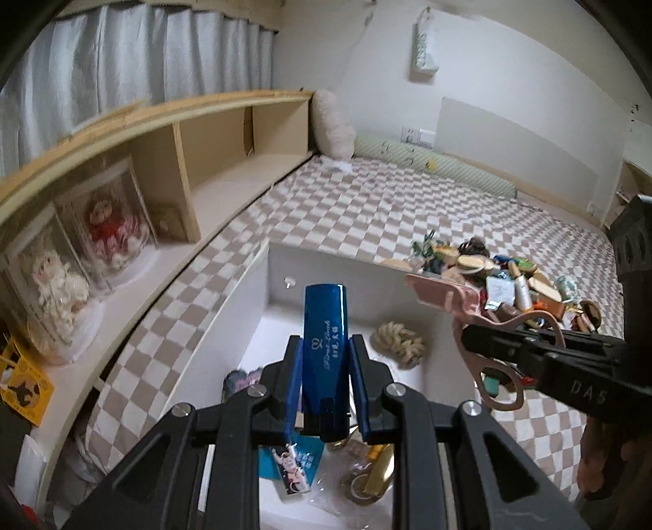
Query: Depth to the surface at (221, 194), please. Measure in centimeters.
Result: 64.6
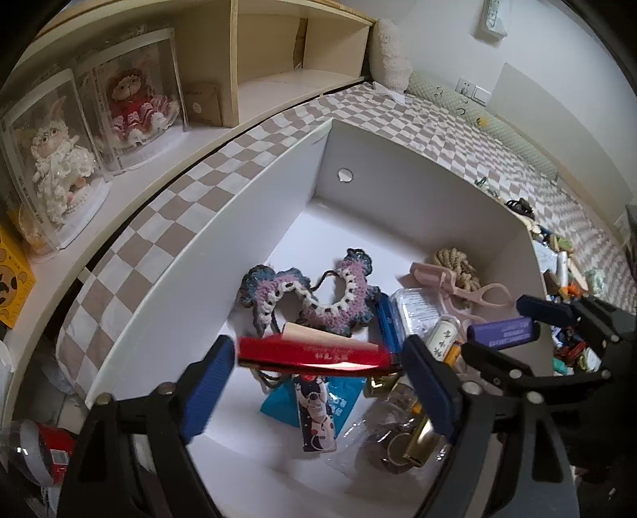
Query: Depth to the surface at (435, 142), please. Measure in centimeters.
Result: 54.3
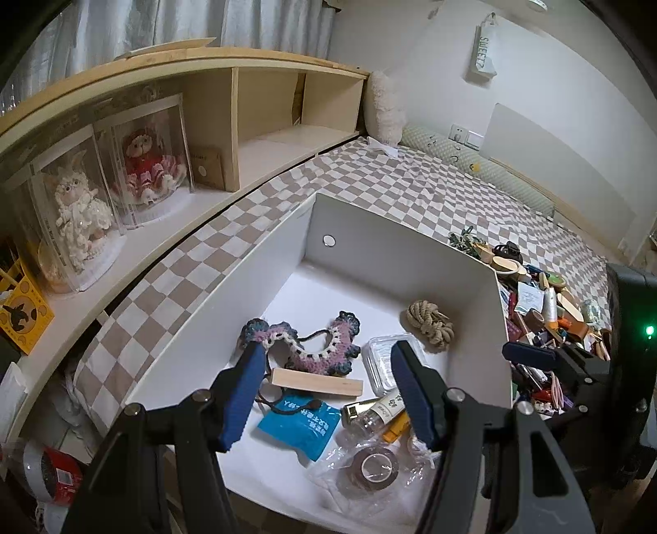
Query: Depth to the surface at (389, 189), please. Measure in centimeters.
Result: 64.4
